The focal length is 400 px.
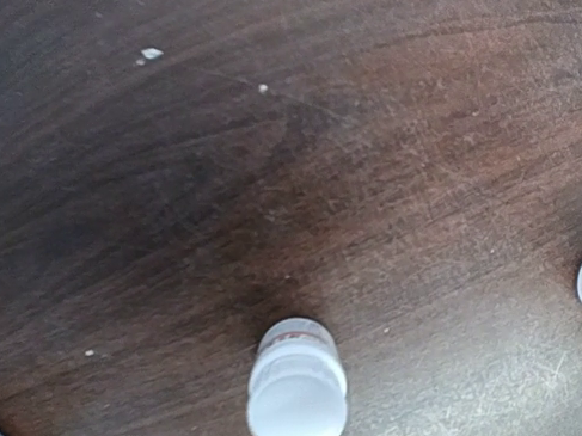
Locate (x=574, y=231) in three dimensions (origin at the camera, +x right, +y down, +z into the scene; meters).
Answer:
(0.138, 0.003, 0.163)

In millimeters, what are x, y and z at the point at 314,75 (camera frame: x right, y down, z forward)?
(11, -61, 166)

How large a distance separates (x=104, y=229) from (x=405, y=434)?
0.548ft

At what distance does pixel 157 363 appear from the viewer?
165mm

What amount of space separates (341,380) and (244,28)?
5.90 inches

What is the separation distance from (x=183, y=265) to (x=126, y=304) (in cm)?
3.3

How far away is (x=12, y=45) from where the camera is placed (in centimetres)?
16.9

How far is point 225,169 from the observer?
16.6 centimetres

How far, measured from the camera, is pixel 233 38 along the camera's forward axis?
0.17m

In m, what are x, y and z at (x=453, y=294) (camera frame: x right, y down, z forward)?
(0.071, 0.032, 0.164)

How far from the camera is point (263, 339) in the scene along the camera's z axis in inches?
6.19

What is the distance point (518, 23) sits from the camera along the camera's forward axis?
0.17 metres

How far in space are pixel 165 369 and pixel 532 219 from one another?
181 mm

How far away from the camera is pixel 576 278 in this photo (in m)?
0.16

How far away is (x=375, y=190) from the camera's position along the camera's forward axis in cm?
16.5

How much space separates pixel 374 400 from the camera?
0.535 feet

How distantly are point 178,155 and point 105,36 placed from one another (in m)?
0.07

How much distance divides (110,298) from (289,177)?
0.10 m
